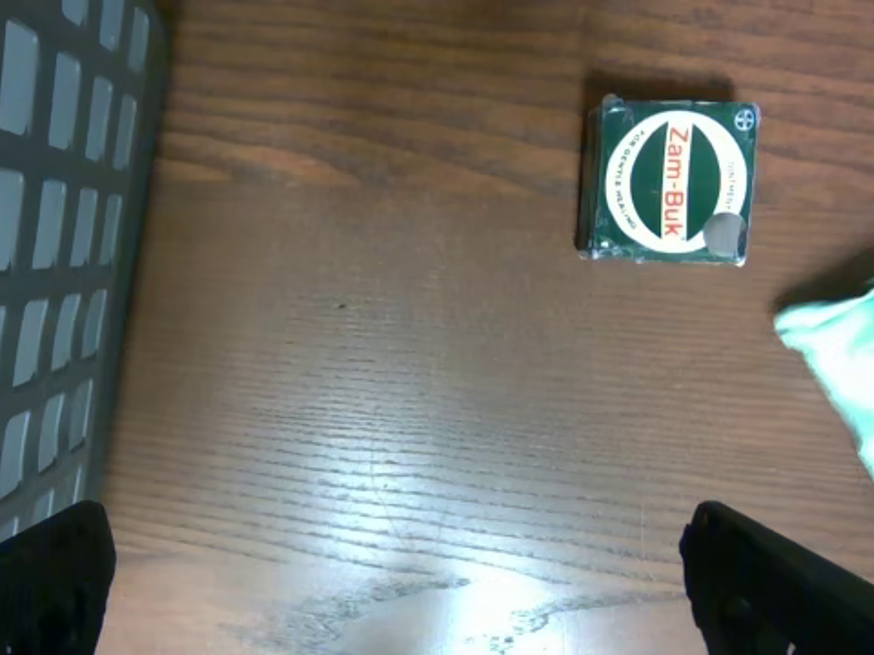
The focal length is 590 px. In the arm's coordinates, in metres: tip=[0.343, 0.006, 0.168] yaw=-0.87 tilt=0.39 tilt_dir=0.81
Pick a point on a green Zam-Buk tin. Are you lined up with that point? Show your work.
Green Zam-Buk tin: pixel (669, 162)
Spot straight below the gripper: (407, 375)
Offset right in the picture ≈ 0.102 m
Offset up in the picture ≈ 0.090 m
Picture right, in the arm's axes = (cos(yaw), sin(yaw)) = (cos(-0.87), sin(-0.87)) = (0.645, -0.764)
Picture up, in the arm's axes = (-sin(yaw), cos(yaw)) = (0.764, 0.645)
Move = offset right × picture right + offset up × picture up = 0.102 × (0.645, -0.764) + 0.090 × (0.764, 0.645) = (0.135, -0.020) m
New position = tip + move = (0.343, 0.006) + (0.135, -0.020) = (0.478, -0.014) m
Length of the move = √(0.135² + (-0.020)²) = 0.136 m
Lined up (within 0.02 m)? 0.136 ≥ 0.02, so no
